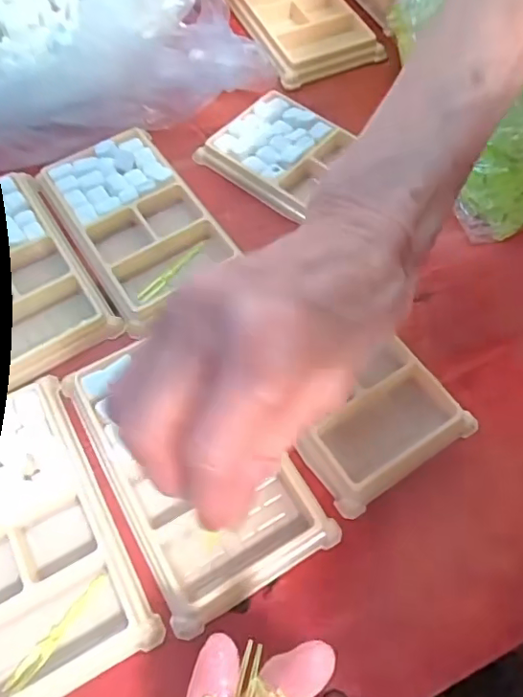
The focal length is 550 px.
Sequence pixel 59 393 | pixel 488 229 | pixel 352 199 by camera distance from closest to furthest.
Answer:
pixel 352 199, pixel 59 393, pixel 488 229

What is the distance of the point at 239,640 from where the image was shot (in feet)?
0.753

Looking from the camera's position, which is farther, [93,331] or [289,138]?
[289,138]

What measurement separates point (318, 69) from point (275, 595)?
13.49 inches

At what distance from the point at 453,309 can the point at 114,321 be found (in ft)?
0.610

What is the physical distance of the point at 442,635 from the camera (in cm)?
22.8

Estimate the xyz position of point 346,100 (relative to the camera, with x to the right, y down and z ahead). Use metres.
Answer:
(0.062, -0.182, 0.403)

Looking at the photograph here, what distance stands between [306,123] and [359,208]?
18.8 cm

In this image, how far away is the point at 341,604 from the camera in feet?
0.770

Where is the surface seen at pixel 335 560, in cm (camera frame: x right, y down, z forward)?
(3.3, 9.4, 24.2)

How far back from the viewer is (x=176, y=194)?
338mm

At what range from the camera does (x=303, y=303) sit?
15.4cm

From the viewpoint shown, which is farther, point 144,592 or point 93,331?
point 93,331

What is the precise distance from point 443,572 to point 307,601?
0.060m

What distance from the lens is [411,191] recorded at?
191mm

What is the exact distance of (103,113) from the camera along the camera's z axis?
1.175ft

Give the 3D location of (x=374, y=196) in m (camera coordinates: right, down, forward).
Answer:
(0.040, -0.054, 0.194)

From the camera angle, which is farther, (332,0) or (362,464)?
(332,0)

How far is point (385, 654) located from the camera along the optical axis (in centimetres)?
22.5

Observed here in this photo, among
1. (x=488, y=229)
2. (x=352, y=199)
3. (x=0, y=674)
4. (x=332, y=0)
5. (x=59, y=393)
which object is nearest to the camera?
(x=352, y=199)

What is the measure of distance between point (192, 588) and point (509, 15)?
0.254 metres

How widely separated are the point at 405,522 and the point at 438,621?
1.63 inches

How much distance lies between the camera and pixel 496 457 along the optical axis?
0.856 ft
